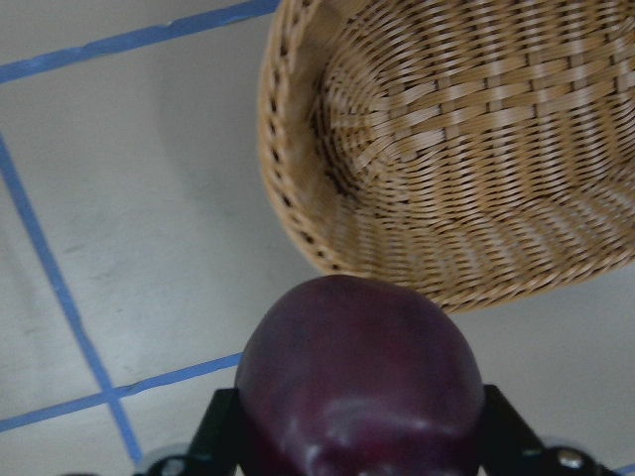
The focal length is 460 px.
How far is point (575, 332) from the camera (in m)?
0.39
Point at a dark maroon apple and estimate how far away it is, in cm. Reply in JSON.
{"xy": [358, 379], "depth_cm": 12.4}
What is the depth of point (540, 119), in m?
0.33
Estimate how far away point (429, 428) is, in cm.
12.1
